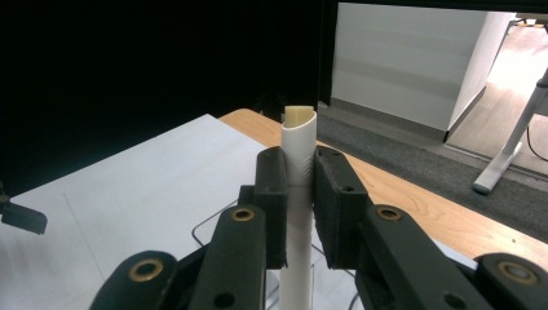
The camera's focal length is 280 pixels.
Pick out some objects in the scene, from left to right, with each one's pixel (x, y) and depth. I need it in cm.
- white paper sheet: [151, 194], 41.8 cm
- gray metal table leg: [491, 175], 124.1 cm

